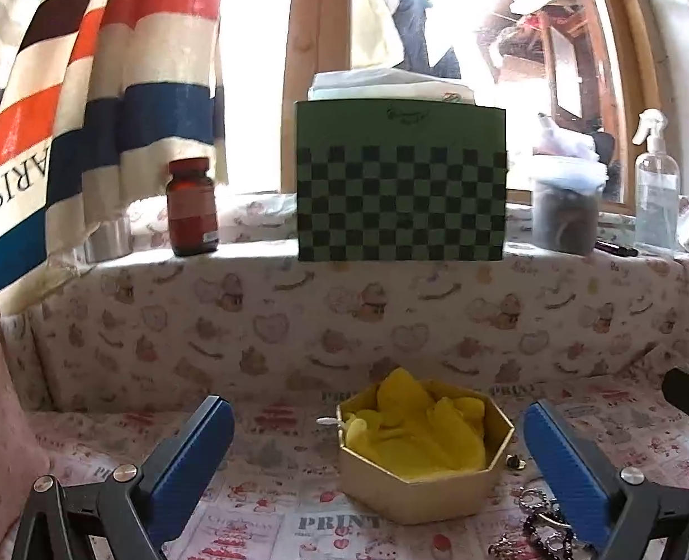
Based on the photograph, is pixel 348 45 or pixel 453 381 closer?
pixel 453 381

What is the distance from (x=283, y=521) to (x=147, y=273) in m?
0.269

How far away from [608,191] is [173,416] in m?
0.719

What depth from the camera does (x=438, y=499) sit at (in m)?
0.163

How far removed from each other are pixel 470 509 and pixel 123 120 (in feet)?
1.375

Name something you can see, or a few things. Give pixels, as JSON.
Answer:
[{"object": "gold hexagonal box", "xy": [423, 473]}]

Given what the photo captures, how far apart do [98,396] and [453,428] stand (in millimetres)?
434

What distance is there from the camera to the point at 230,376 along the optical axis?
0.338 metres

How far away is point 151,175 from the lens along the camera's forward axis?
293 millimetres

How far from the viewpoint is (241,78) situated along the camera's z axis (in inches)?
17.63

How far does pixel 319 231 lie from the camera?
0.274 metres

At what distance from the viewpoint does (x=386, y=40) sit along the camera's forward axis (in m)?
0.593

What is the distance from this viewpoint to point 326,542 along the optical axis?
0.518ft

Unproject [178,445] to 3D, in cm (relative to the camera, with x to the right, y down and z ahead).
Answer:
(-4.6, 4.3, 7.7)

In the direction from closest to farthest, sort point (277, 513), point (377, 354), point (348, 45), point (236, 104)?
point (277, 513) → point (377, 354) → point (348, 45) → point (236, 104)

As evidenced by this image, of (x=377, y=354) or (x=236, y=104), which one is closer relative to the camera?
(x=377, y=354)

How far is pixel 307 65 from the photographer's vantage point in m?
0.412

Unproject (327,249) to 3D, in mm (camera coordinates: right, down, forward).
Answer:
(-14, -24, 278)
